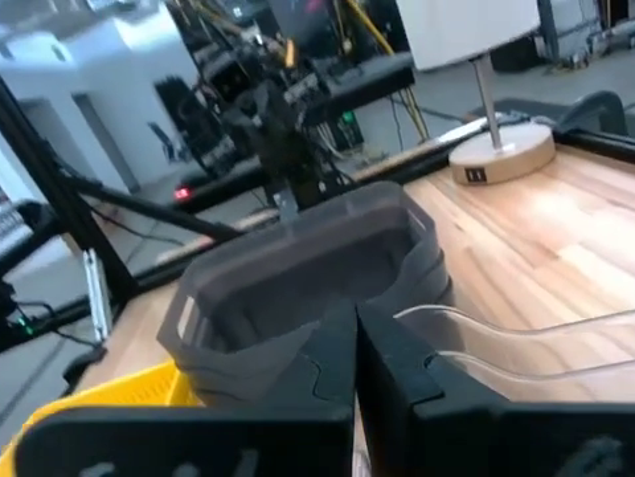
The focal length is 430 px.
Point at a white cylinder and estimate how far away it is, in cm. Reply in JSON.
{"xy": [455, 28], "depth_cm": 50.1}
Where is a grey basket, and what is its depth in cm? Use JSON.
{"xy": [355, 252], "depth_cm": 39.8}
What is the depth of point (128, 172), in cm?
465.9
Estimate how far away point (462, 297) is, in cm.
39.8
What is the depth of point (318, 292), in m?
0.410
